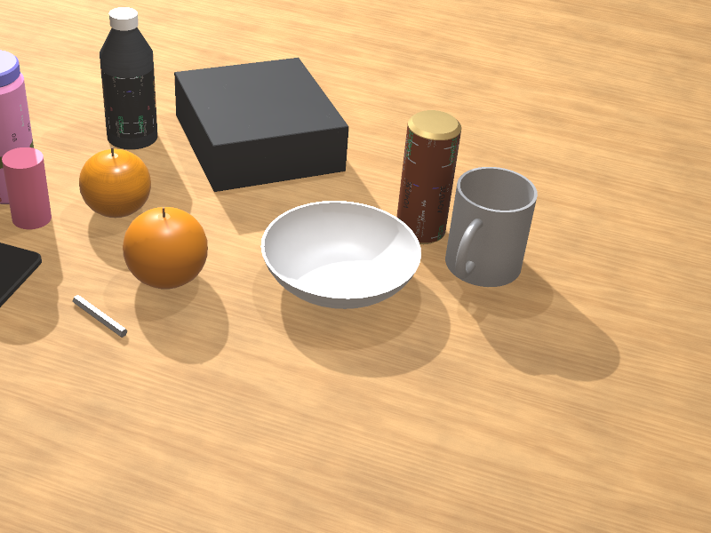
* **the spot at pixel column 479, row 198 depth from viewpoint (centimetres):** 104.8
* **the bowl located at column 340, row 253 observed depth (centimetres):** 104.4
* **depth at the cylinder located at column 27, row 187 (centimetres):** 101.5
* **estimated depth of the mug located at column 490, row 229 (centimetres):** 98.2
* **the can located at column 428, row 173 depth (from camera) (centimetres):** 101.3
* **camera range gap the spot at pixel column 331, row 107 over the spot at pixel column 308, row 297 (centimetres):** 22.1
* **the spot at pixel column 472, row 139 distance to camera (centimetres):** 124.7
